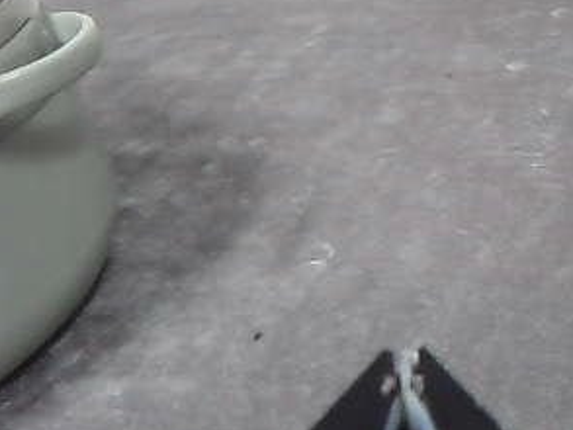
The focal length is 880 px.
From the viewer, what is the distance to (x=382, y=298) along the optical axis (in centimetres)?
35.1

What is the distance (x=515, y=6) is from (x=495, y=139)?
0.183 metres

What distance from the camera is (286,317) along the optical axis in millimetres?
355

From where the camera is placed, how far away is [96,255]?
1.214ft

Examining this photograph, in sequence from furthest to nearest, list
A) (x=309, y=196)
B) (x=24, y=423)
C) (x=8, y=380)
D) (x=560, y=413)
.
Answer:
(x=309, y=196) → (x=8, y=380) → (x=24, y=423) → (x=560, y=413)

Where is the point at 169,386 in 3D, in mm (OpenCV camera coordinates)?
(-43, 63, 336)

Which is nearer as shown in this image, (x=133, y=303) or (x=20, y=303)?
(x=20, y=303)

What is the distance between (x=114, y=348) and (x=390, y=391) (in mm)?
265

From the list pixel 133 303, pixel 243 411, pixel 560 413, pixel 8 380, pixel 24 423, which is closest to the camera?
pixel 560 413

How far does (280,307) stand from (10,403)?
0.105 metres

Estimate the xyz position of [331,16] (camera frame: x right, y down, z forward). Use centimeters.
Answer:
(3.2, -14.3, 63.5)

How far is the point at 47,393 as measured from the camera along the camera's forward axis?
1.140 feet

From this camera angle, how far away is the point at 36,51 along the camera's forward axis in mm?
330

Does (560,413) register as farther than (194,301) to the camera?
No

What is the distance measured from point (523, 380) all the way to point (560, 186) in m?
0.125

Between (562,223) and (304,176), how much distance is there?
0.138 meters

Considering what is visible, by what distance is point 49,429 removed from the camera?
33.0 centimetres

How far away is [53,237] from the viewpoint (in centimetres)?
33.7

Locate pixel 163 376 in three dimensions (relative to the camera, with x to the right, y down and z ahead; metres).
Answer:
(-0.045, 0.060, 0.341)

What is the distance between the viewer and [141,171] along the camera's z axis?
0.489 metres

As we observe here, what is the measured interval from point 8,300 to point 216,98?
25.5cm

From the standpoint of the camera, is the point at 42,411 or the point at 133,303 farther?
the point at 133,303

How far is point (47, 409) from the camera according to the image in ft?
1.114
